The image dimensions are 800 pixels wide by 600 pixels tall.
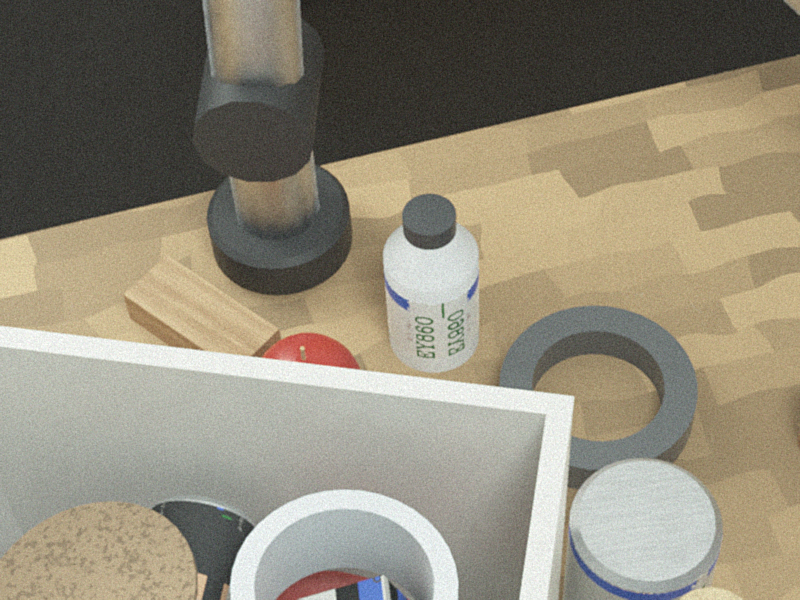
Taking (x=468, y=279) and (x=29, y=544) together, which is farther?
(x=468, y=279)

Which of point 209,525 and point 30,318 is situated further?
point 30,318

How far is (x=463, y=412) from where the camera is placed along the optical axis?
0.724m

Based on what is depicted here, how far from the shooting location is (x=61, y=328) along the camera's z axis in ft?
3.362

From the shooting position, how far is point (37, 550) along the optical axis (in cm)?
77.2

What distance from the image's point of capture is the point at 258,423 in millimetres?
762

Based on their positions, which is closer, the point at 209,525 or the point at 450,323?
the point at 209,525

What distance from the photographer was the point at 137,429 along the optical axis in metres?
0.786

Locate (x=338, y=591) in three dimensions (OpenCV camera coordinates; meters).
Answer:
(-0.027, 0.129, 0.734)

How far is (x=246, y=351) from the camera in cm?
97.7

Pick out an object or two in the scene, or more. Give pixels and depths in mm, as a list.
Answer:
- block (196, 313): 995 mm

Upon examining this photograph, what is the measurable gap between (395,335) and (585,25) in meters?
1.319

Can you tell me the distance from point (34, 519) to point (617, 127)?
46.6 centimetres

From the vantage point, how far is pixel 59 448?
2.671 ft

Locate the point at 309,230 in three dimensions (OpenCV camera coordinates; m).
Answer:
(-0.055, -0.043, 1.018)

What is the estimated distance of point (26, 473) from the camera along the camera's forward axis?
84.1cm

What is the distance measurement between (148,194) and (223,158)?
115.6cm

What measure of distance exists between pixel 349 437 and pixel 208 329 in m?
0.251
